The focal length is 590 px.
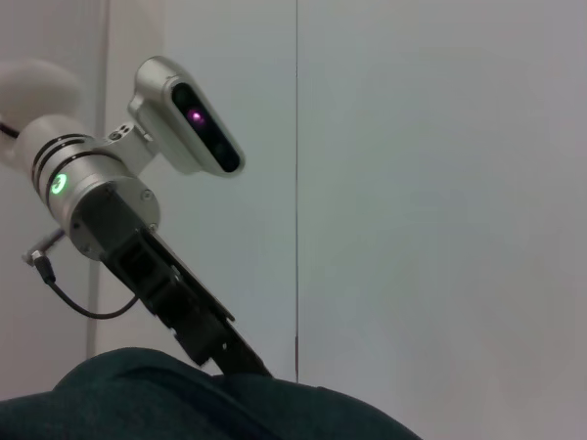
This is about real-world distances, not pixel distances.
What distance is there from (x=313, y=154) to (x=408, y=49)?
0.568ft

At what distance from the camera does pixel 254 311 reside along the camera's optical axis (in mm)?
786

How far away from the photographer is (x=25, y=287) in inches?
54.76

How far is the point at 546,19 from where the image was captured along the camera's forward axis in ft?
1.57

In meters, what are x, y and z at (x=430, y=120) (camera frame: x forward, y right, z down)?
(0.569, 0.132, -0.095)

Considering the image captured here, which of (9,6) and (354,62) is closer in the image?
(354,62)

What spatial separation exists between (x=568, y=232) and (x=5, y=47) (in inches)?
50.50

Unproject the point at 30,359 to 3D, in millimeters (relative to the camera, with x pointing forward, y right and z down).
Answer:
(1375, -601, 319)

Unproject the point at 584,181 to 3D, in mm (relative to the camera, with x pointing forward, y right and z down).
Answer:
(451, 221, -29)

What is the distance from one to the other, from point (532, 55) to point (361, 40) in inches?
8.47

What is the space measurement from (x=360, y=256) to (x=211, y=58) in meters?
0.47

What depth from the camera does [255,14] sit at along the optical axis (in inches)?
33.04

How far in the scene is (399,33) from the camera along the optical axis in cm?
60.9

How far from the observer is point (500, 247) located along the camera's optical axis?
1.649 ft

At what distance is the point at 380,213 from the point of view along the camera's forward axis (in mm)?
616

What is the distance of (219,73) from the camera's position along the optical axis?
2.993ft

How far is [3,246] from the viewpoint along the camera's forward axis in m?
1.37

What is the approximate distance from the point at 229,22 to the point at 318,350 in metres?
0.51

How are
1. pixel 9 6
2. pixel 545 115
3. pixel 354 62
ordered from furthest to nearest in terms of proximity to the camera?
pixel 9 6 > pixel 354 62 > pixel 545 115

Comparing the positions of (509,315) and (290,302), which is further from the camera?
(290,302)

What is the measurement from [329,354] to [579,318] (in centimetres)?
28.8

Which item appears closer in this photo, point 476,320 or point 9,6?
point 476,320

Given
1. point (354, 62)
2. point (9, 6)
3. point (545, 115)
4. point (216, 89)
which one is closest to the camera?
point (545, 115)
